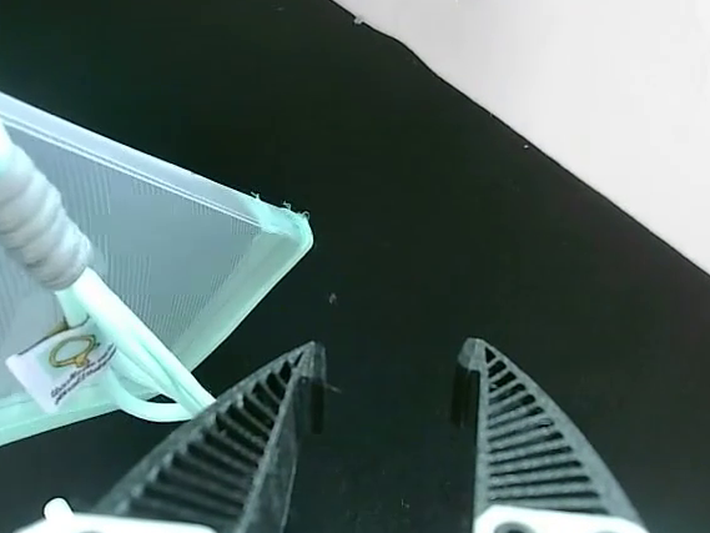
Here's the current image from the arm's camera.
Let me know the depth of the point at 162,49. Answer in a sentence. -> The point at 162,49 sits 48.3 cm from the camera.
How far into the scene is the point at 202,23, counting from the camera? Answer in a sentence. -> The depth at the point at 202,23 is 50.2 cm.
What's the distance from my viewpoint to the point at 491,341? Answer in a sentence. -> The point at 491,341 is at a depth of 39.7 cm.
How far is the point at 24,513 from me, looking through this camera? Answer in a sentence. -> The point at 24,513 has a depth from the camera of 31.3 cm.
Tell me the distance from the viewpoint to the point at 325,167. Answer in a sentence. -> The distance from the camera to the point at 325,167 is 44.7 cm.
